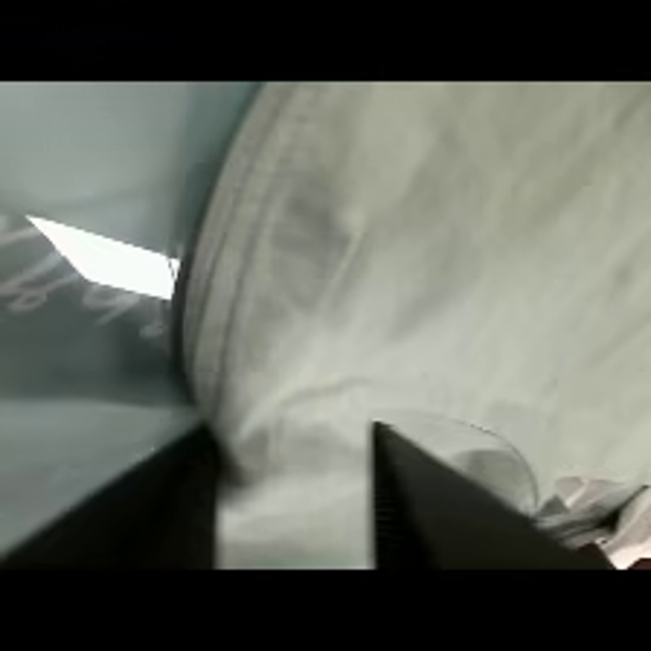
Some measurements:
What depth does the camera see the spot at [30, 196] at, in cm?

10.5 centimetres.

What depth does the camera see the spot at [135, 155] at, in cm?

10.9 centimetres.

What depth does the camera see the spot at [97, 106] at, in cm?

10.0 centimetres.

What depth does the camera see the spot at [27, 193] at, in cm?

10.5 centimetres.

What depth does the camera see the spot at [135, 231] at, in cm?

11.9 centimetres.

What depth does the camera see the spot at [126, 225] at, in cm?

11.7 centimetres.

